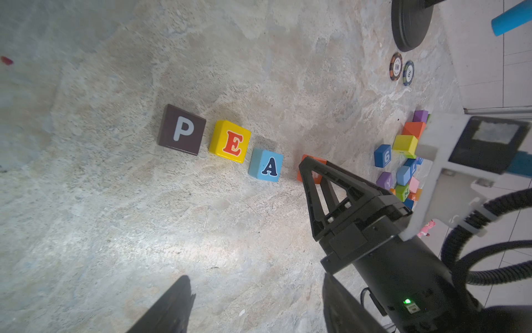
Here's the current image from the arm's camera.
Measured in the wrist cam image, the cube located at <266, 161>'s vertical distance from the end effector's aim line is 15 millimeters up.
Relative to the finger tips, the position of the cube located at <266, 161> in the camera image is higher.
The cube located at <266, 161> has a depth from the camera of 187 millimeters.
